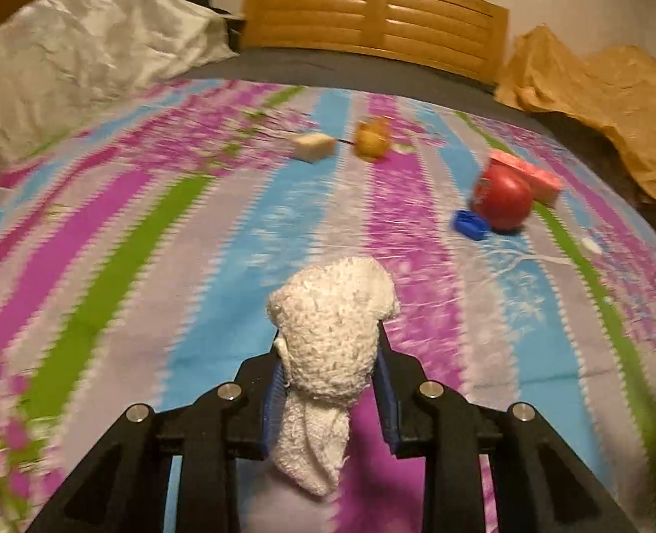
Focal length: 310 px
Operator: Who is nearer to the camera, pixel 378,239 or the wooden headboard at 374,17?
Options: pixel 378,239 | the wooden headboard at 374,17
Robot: pixel 378,239
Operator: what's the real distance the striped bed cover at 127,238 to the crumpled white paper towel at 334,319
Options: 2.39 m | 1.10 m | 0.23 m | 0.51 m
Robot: 0.23 m
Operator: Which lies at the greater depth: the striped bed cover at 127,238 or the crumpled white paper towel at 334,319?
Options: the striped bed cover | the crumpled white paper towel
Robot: the striped bed cover
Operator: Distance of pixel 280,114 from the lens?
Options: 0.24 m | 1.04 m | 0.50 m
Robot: 0.50 m
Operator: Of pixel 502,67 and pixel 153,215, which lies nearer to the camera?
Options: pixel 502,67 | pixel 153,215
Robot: pixel 153,215
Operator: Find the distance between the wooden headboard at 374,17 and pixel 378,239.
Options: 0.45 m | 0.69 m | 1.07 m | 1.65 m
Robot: 1.65 m
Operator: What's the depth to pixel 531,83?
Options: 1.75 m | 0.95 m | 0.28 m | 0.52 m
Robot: 0.95 m
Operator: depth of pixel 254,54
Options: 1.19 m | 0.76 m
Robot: 1.19 m
